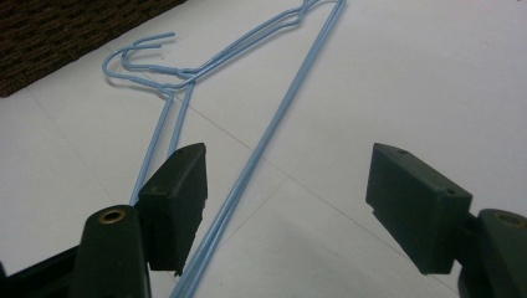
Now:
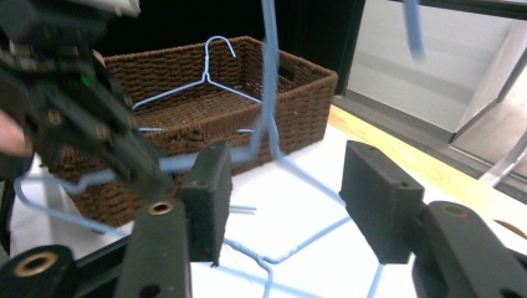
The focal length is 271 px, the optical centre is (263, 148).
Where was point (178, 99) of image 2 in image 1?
out of view
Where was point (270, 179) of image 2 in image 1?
[192, 11]
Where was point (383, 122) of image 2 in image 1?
out of view
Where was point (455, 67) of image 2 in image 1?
out of view
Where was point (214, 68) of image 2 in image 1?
out of view
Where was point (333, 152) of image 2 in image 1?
out of view
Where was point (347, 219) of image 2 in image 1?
[279, 22]
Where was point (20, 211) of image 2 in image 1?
out of view
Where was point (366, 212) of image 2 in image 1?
on the gripper
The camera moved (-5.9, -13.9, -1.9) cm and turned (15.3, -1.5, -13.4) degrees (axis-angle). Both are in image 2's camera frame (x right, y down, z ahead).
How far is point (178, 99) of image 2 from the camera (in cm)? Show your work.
In image 1: out of view, so can't triangulate
Depth ≈ 55.8 cm
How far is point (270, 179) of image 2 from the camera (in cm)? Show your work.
In image 1: (192, 11)
Lens distortion: small
Without the rotation = (192, 11) rotated by (-15.3, 1.5, 13.4) degrees = (228, 82)
Disparity in y = 82 − 179 = -97 px
Pixels from centre = 82 − 148 = -66 px
Depth = (focal length × move down − pixels from centre × move ahead) ÷ disparity = (271 × (-13.9) − (-66) × (-1.9)) ÷ (-97) = (-3766.9 − 125.4) ÷ (-97) = -3892.3 ÷ (-97) = 40.1 cm
